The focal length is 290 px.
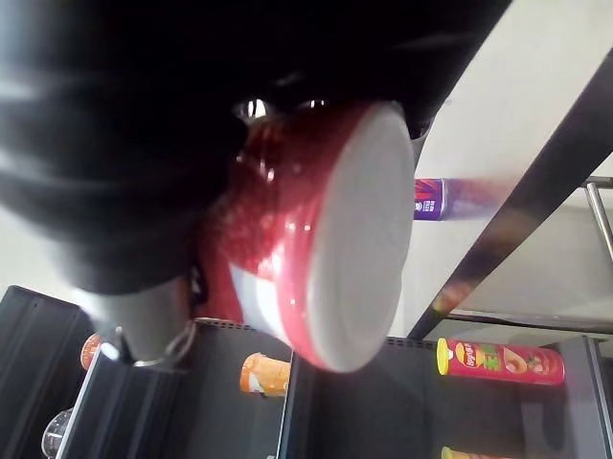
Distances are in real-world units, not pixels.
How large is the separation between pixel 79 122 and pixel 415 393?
83.4 centimetres

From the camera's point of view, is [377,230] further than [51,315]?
No

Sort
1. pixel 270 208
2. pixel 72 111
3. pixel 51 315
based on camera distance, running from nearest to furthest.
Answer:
pixel 72 111 → pixel 270 208 → pixel 51 315

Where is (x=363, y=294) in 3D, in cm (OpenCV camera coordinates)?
(1.7, 1.5, 7.9)

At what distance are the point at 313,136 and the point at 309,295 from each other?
35 millimetres

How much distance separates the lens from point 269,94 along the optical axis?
62 mm

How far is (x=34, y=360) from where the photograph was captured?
765 millimetres

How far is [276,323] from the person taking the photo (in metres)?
0.070

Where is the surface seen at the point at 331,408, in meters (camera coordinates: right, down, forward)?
(0.079, 0.412, 0.708)

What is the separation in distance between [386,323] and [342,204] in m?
0.049

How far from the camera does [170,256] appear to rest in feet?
0.215

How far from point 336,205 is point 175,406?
0.907 meters

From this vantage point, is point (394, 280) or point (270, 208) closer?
point (270, 208)

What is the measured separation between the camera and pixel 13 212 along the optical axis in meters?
0.053

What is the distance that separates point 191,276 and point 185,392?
86.6cm

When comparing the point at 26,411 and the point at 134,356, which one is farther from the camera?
the point at 26,411

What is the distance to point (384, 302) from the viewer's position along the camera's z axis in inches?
3.53

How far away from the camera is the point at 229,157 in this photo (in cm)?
6.2

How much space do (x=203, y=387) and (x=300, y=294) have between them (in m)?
0.862

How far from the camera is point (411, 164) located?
0.088 metres

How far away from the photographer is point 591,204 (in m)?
0.776

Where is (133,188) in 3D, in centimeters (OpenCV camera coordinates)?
(-3.0, -0.9, 5.3)

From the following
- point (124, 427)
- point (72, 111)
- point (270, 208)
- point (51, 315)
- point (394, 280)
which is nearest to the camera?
point (72, 111)
